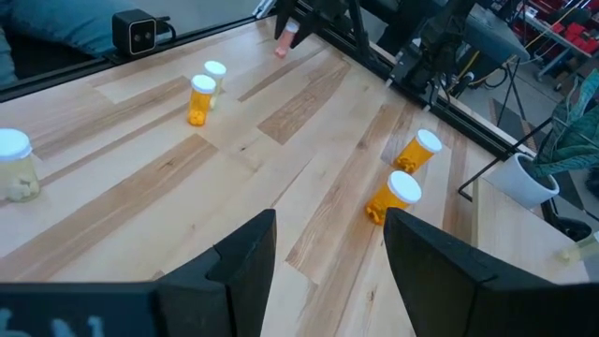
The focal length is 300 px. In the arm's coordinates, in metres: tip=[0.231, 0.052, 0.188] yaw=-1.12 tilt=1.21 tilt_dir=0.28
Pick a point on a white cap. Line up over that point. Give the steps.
White cap: at (15, 145)
Where the gripper would land: below the image
Error right in the image ≈ -0.179 m
Error up in the image ≈ 0.102 m
Image right, in the arm's axes = (cos(yaw), sin(yaw)) = (cos(-1.12), sin(-1.12)) = (0.436, -0.900)
Image up, in the arm's axes = (-sin(yaw), cos(yaw)) = (0.900, 0.436)
Move = error right * image right + error up * image up = -0.179 * (0.436, -0.900) + 0.102 * (0.900, 0.436) = (0.014, 0.206) m
Target = tip + move = (0.231, 0.052) + (0.014, 0.206) = (0.245, 0.258) m
Length of the move = sqrt(0.014^2 + 0.206^2) = 0.206 m
Already lined up (within 0.02 m)? 0.206 >= 0.02, so no
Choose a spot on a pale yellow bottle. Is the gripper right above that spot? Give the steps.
Pale yellow bottle: at (215, 69)
Where the gripper would land: below the image
Error right in the image ≈ -0.076 m
Error up in the image ≈ 0.286 m
Image right, in the arm's axes = (cos(yaw), sin(yaw)) = (cos(-1.12), sin(-1.12)) = (0.436, -0.900)
Image up, in the arm's axes = (-sin(yaw), cos(yaw)) = (0.900, 0.436)
Move = error right * image right + error up * image up = -0.076 * (0.436, -0.900) + 0.286 * (0.900, 0.436) = (0.224, 0.193) m
Target = tip + move = (0.231, 0.052) + (0.224, 0.193) = (0.455, 0.245) m
Length of the move = sqrt(0.224^2 + 0.193^2) = 0.296 m
Lined up (within 0.02 m)? 0.296 >= 0.02, so no
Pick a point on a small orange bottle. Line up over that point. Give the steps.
Small orange bottle: at (202, 83)
Where the gripper would land: below the image
Error right in the image ≈ -0.083 m
Error up in the image ≈ 0.251 m
Image right, in the arm's axes = (cos(yaw), sin(yaw)) = (cos(-1.12), sin(-1.12)) = (0.436, -0.900)
Image up, in the arm's axes = (-sin(yaw), cos(yaw)) = (0.900, 0.436)
Move = error right * image right + error up * image up = -0.083 * (0.436, -0.900) + 0.251 * (0.900, 0.436) = (0.190, 0.184) m
Target = tip + move = (0.231, 0.052) + (0.190, 0.184) = (0.421, 0.236) m
Length of the move = sqrt(0.190^2 + 0.184^2) = 0.264 m
Already lined up (within 0.02 m)? 0.264 >= 0.02, so no
